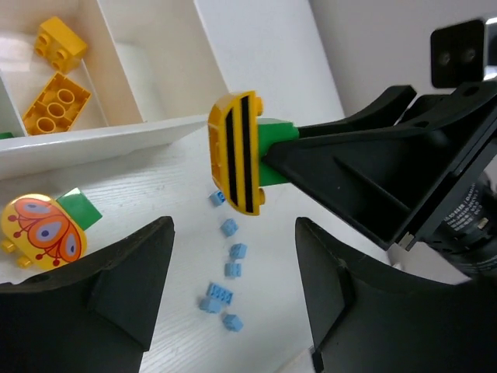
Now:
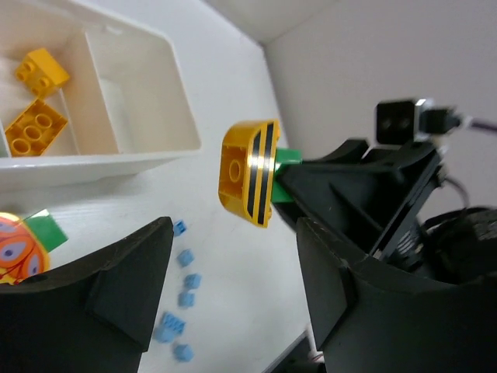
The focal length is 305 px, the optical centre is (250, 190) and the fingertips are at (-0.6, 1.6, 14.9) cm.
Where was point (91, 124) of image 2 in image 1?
[113, 94]
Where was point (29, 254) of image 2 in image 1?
[65, 233]
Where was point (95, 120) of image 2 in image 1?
[116, 89]
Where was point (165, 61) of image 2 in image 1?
[186, 14]
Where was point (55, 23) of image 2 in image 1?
out of view
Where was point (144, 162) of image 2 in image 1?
[171, 129]
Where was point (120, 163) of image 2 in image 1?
[145, 133]
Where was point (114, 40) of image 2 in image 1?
[129, 0]
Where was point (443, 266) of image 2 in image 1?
out of view
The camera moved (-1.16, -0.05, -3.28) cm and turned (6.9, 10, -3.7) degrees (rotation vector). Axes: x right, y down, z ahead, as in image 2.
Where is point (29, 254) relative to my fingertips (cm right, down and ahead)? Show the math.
Match in image 1: (65, 233)
Lens distortion: small
Without the rotation = (65, 233) rotated by (-6.9, -10, 3.7) degrees = (-28, 264)
Parallax in x = -28 − 29 = -57 px
Pixels from centre = -28 − 250 = -278 px
Depth = (focal length × move right − pixels from centre × move ahead) / parallax = (305 × (-1.16) − (-278) × (-3.28)) / (-57) = (-353.8 − 911.84) / (-57) = -1265.64 / (-57) = 22.2 cm
Right of the camera ≈ -16.3 cm
Down from the camera ≈ 4.7 cm
From the fingertips = (right, down, depth) − fingertips = (-16.3, 4.7, 22.2) − (-0.6, 1.6, 14.9) = (-15.7, 3.1, 7.3) cm
Would the fingertips close on that exact spot? no
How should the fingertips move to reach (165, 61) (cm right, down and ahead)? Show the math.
Match in image 1: (186, 14)
Lens distortion: small
Without the rotation = (186, 14) rotated by (-6.9, -10, 3.7) degrees = (144, 48)
Parallax in x = 144 − 165 = -21 px
Pixels from centre = 144 − 250 = -106 px
Depth = (focal length × move right − pixels from centre × move ahead) / parallax = (305 × (-1.16) − (-106) × (-3.28)) / (-21) = (-353.8 − 347.68) / (-21) = -701.48 / (-21) = 33.4 cm
Right of the camera ≈ -9.3 cm
Down from the camera ≈ -14.4 cm
From the fingertips = (right, down, depth) − fingertips = (-9.3, -14.4, 33.4) − (-0.6, 1.6, 14.9) = (-8.7, -16.0, 18.5) cm
Would the fingertips close on that exact spot? no
